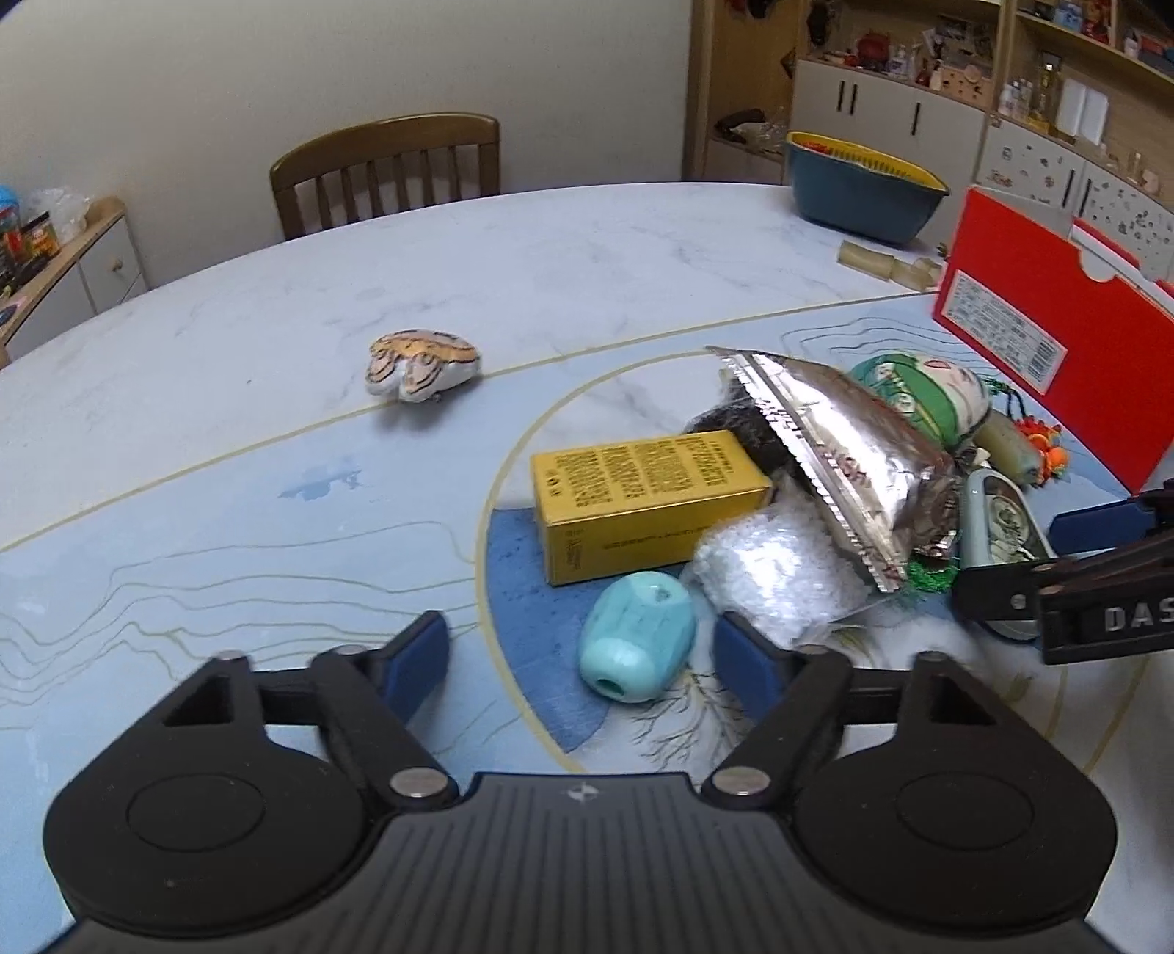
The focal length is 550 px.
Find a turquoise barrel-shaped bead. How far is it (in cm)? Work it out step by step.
Pixel: (642, 624)
Edges: (607, 696), (668, 575)
Span in the image = √((668 − 607)² + (696 − 575)²) = 136 px
True span ≈ 3.8 cm
Distance from the camera = focal length × true span / span in the image = 550 × 3.8 / 136 = 15.4 cm
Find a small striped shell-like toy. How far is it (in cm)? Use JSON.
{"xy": [413, 365], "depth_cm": 21.8}
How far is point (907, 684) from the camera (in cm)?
7.9
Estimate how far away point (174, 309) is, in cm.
34.0
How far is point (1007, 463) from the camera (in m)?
0.21
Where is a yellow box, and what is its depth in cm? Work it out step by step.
Pixel: (613, 508)
Edges: (536, 521), (769, 481)
Span in the image = √((769 − 536)² + (521 − 481)²) = 236 px
True span ≈ 7.3 cm
Distance from the camera = focal length × true span / span in the image = 550 × 7.3 / 236 = 17.0 cm
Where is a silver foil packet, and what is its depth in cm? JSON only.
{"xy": [886, 485], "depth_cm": 14.7}
